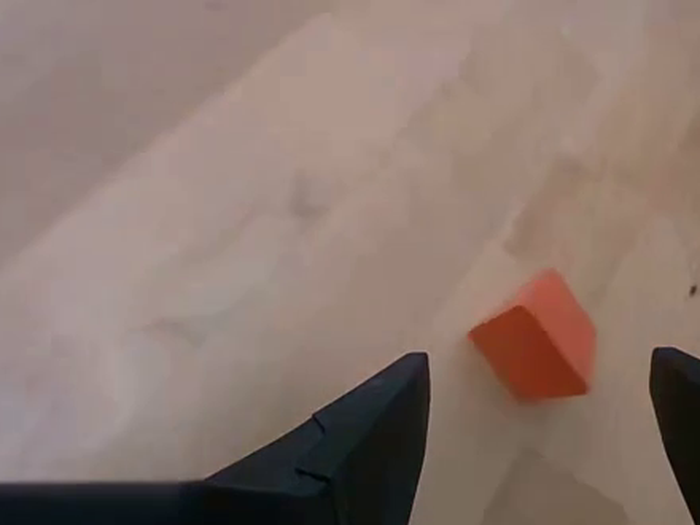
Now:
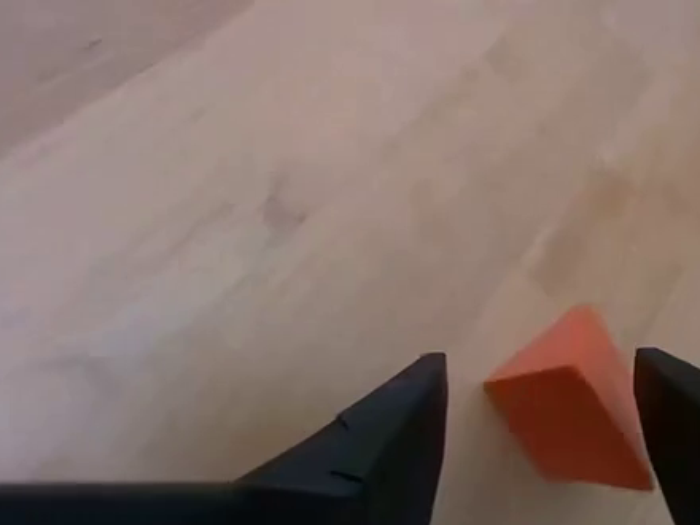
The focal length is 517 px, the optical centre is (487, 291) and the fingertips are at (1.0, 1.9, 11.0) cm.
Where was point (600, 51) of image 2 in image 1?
[557, 57]
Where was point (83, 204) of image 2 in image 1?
[162, 211]
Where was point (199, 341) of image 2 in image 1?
[249, 311]
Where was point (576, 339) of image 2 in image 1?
[542, 296]
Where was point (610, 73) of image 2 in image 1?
[565, 75]
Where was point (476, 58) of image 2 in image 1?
[451, 73]
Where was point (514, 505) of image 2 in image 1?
[493, 424]
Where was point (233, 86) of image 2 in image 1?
[264, 113]
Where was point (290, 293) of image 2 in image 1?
[314, 272]
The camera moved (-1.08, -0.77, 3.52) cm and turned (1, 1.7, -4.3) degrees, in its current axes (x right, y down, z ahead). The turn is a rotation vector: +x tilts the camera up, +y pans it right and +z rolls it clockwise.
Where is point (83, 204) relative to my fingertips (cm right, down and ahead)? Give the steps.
Same point in image 1: (162, 211)
Lens distortion: small
Corrected for the turn = (162, 211) rotated by (-1, -1.7, 4.3) degrees = (148, 194)
Shift in x = 148 − 83 = 65 px
Pixels from centre = 148 − 487 = -339 px
Depth = (focal length × move right − pixels from centre × move ahead) ÷ shift = (517 × (-1.08) − (-339) × 3.52) ÷ 65 = (-558.36 − (-1193.28)) ÷ 65 = 634.92 ÷ 65 = 9.8 cm
Right of the camera = (x − centre x) × depth ÷ focal length = (83 − 487) × 9.8 ÷ 517 = -7.7 cm
Down from the camera = (y − centre y) × depth ÷ focal length = (204 − 291) × 9.8 ÷ 517 = -1.6 cm
Offset = (right, down, depth) − fingertips = (-7.7, -1.6, 9.8) − (1.0, 1.9, 11.0) = (-8.7, -3.5, -1.2) cm
If I closed now, would that point be between the fingertips? no
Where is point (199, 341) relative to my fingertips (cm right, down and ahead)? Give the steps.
Same point in image 1: (249, 311)
Lens distortion: small
Corrected for the turn = (249, 311) rotated by (-1, -1.7, 4.3) degrees = (229, 302)
Shift in y = 302 − 341 = -39 px
Pixels from centre = 302 − 291 = 11 px
Depth = (focal length × move down − pixels from centre × move ahead) ÷ shift = (517 × (-0.77) − 11 × 3.52) ÷ (-39) = (-398.09 − 38.72) ÷ (-39) = -436.81 ÷ (-39) = 11.2 cm
Right of the camera = (x − centre x) × depth ÷ focal length = (199 − 487) × 11.2 ÷ 517 = -6.2 cm
Down from the camera = (y − centre y) × depth ÷ focal length = (341 − 291) × 11.2 ÷ 517 = 1.1 cm
Offset = (right, down, depth) − fingertips = (-6.2, 1.1, 11.2) − (1.0, 1.9, 11.0) = (-7.2, -0.8, 0.2) cm
If I closed now, would that point be between the fingertips? no
